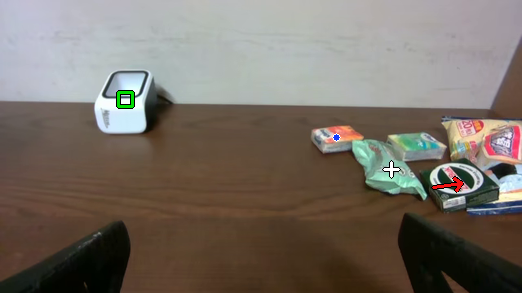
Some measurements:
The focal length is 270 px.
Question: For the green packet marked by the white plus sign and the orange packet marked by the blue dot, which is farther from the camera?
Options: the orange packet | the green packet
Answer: the orange packet

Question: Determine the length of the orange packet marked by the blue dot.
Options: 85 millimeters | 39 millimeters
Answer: 85 millimeters

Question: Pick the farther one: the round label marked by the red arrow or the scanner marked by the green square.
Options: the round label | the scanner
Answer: the scanner

